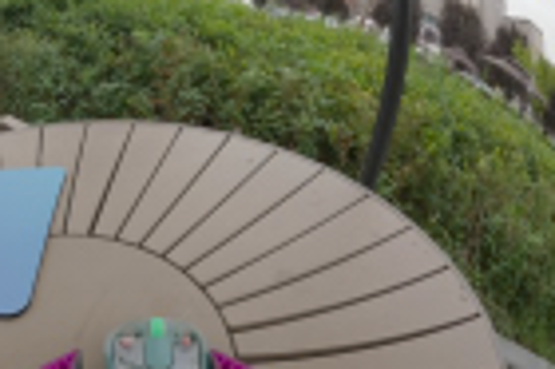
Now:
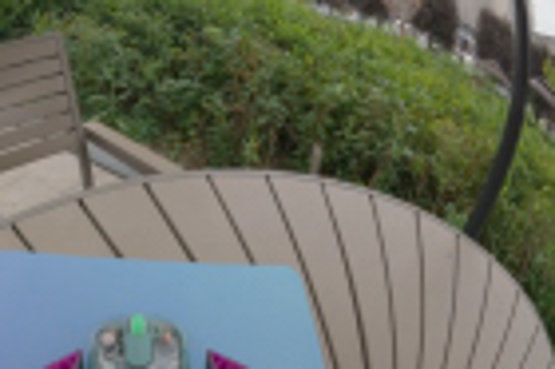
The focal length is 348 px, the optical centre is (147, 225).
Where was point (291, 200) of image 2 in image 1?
[97, 135]
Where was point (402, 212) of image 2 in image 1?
[210, 136]
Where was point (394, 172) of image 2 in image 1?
[311, 144]
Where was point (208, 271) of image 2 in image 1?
[4, 173]
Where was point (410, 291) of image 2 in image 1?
[177, 182]
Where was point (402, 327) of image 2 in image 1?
[151, 202]
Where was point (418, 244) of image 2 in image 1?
[213, 155]
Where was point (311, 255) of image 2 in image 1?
[89, 163]
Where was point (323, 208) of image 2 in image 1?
[123, 137]
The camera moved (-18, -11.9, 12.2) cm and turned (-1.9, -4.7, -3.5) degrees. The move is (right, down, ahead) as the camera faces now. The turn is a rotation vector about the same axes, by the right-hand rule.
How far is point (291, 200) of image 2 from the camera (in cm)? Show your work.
Same point in image 1: (97, 135)
Lens distortion: too large to triangulate
Depth ≈ 35.6 cm
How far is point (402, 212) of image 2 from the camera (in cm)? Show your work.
Same point in image 1: (210, 136)
Lens distortion: too large to triangulate
Depth ≈ 34.6 cm
